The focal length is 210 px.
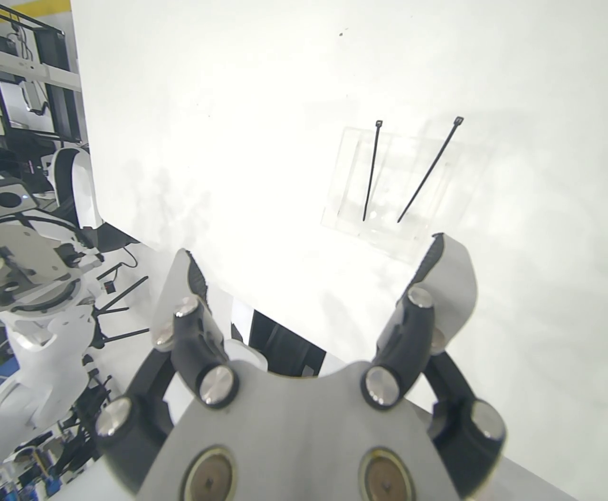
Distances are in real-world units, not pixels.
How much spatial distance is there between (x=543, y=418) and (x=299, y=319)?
0.270 metres

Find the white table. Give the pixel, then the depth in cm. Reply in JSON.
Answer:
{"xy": [236, 118], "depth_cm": 28.5}

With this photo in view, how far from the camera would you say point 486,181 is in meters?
0.183

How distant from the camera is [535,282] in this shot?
18.0 centimetres

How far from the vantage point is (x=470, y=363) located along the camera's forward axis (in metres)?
0.216

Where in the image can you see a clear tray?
[339, 215]

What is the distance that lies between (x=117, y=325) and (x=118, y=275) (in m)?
0.827

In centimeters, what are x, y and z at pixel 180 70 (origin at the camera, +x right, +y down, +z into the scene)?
(-20.0, -23.5, 30.3)

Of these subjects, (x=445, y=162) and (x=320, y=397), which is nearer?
(x=320, y=397)

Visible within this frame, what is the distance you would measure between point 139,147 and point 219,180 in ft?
0.643

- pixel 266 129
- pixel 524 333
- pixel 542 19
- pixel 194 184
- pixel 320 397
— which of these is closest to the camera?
pixel 320 397

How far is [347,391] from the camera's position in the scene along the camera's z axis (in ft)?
0.211

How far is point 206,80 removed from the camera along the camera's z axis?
0.289 metres

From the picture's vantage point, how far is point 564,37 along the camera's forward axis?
0.145 metres

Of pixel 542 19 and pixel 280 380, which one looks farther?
pixel 542 19

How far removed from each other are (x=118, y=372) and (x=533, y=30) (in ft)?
15.140

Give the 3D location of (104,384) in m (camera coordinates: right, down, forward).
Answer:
(-3.506, 2.442, 3.432)

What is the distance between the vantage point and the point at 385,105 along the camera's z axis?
0.205 meters

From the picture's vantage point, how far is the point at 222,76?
0.277 metres
